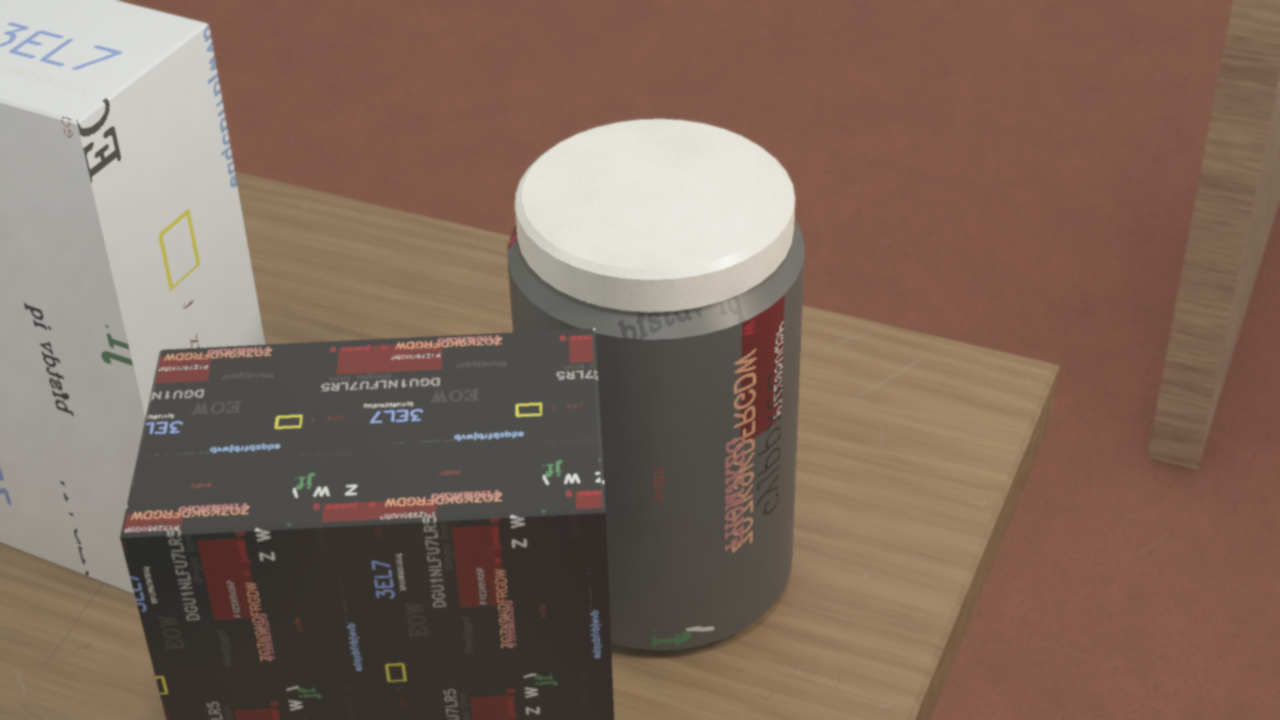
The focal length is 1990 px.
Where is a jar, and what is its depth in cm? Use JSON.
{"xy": [677, 360], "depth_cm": 55.6}
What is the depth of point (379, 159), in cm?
200.5
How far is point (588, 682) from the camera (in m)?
0.47
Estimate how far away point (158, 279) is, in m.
0.59
